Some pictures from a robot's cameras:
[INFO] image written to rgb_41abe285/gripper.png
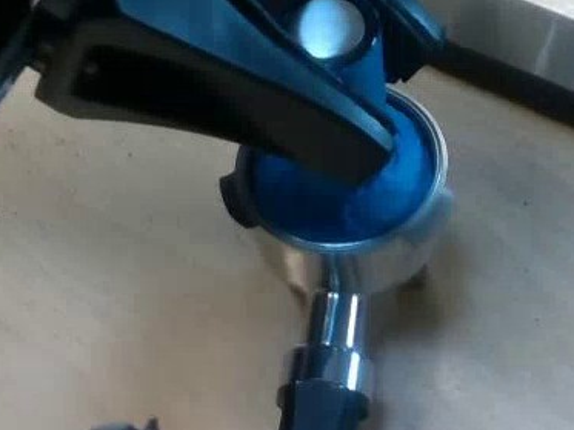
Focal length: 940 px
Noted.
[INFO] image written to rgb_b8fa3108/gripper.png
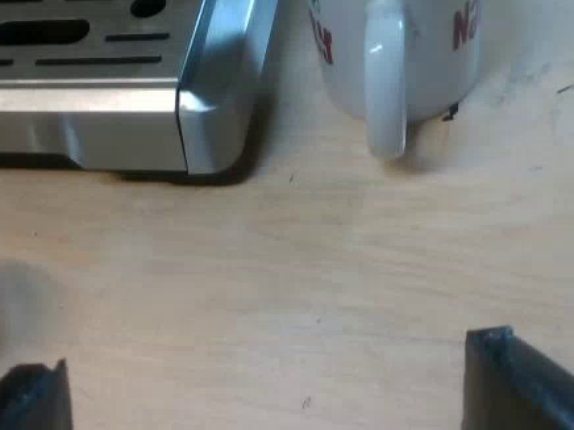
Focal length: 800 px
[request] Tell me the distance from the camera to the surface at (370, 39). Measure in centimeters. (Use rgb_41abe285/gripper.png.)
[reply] The camera is 22.8cm from the surface at (370, 39).
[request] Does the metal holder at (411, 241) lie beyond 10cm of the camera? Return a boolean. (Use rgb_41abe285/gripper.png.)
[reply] true
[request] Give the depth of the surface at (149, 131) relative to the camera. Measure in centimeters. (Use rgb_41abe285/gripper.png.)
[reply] About 37.0cm.
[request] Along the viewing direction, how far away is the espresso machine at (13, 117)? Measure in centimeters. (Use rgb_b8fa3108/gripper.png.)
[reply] It's about 39.0cm away.
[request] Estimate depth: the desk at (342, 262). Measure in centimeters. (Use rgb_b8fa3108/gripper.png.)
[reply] About 36.7cm.
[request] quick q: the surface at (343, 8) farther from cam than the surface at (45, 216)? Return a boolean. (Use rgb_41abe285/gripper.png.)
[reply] false
